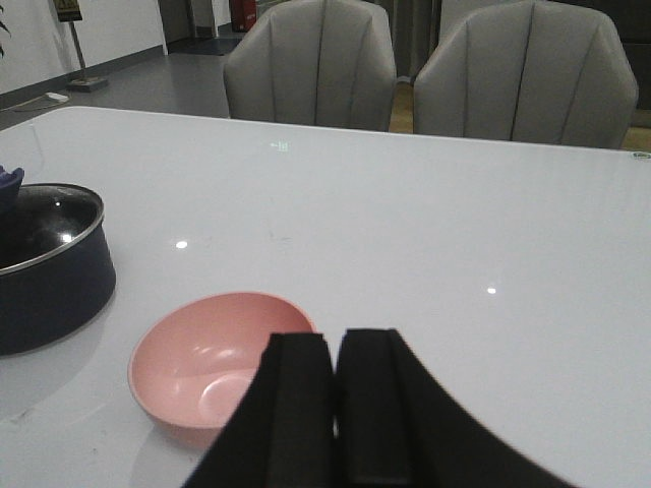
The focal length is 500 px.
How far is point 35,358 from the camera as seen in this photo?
44.1 centimetres

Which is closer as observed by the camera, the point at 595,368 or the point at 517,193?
the point at 595,368

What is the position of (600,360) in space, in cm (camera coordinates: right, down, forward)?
(23.3, 10.7, 42.3)

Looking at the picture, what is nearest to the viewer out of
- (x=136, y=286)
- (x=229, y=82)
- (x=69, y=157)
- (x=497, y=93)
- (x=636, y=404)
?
(x=636, y=404)

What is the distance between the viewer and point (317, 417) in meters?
0.09

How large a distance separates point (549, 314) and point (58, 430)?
427 mm

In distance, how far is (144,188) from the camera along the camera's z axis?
735mm

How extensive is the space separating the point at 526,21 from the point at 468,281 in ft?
3.08

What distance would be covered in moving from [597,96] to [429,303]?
0.87m

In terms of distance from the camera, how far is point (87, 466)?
350mm

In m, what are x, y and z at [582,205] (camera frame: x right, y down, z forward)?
(0.336, -0.034, 0.654)

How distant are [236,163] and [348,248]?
312 millimetres

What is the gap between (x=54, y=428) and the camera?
0.38 metres

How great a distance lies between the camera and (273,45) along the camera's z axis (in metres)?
1.40

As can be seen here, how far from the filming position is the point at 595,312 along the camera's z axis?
475mm

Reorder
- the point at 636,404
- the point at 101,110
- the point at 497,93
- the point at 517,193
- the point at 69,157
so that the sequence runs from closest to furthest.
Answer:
the point at 636,404 → the point at 517,193 → the point at 69,157 → the point at 101,110 → the point at 497,93

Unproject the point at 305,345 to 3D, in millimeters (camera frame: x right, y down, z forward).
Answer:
(-4, 24, 106)

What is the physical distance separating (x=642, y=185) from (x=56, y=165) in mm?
883

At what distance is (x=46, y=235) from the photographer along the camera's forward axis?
0.53 m

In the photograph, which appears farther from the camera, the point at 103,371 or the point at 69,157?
the point at 69,157

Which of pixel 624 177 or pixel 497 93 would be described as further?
pixel 497 93

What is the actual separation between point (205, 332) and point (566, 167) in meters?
0.60

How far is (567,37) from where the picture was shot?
1152 mm
